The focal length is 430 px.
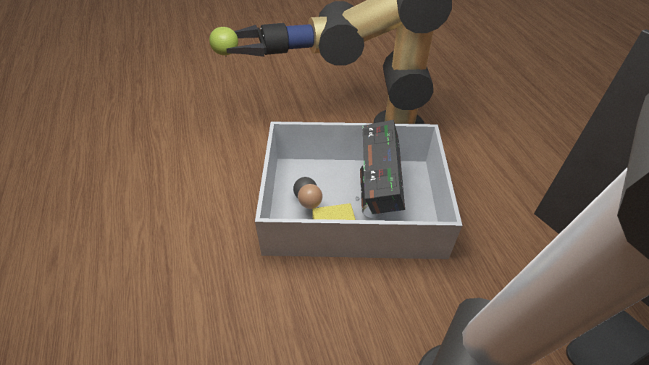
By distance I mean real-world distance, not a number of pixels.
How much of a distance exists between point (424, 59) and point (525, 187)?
1.316 feet

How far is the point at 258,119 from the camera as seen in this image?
1.224m

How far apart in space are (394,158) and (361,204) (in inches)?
6.25

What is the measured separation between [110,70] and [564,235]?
1.406m

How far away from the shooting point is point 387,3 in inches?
35.87

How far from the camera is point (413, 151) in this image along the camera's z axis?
42.79 inches

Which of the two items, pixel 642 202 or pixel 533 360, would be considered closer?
pixel 642 202

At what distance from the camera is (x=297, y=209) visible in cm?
100.2

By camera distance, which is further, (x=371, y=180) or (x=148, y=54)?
(x=148, y=54)

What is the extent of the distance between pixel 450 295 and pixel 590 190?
324 millimetres

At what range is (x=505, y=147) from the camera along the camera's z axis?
115.4 centimetres

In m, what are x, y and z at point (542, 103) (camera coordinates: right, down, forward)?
(0.653, -0.237, 1.285)

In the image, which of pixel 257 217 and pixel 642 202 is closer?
pixel 642 202

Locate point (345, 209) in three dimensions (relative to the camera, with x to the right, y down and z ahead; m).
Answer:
(0.046, 0.060, 0.953)

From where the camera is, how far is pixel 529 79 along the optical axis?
53.87 inches

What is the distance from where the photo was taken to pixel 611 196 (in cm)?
34.0

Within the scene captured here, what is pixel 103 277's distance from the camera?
0.883 m
